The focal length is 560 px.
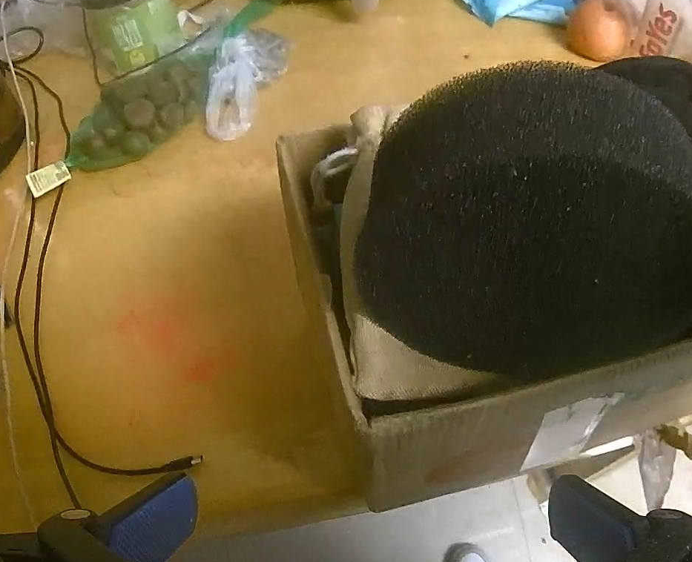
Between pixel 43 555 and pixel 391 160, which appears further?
pixel 391 160

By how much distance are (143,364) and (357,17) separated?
0.452m

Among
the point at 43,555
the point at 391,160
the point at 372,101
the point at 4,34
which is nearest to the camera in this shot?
the point at 43,555

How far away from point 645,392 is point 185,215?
14.44 inches

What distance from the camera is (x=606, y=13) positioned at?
20.00 inches

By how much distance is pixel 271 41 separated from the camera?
552 millimetres

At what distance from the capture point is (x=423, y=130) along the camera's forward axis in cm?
14.7

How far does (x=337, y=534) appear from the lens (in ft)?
3.130

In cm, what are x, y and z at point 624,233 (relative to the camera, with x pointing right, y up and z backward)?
(7.6, 1.5, -13.8)

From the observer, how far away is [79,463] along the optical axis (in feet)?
1.117

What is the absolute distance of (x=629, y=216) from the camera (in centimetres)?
13.3

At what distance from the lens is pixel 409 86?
1.708ft

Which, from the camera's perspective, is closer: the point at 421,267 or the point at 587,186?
the point at 587,186

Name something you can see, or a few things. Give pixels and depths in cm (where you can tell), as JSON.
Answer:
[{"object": "beige cloth", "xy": [400, 369], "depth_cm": 20.2}, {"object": "cardboard box", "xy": [587, 429]}, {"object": "round wooden table", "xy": [171, 311], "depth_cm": 40.0}]

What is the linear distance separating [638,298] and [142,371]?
12.94 inches

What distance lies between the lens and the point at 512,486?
0.987 metres

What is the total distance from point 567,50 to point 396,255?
20.82 inches

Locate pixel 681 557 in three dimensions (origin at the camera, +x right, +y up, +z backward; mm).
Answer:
(52, -41, -65)
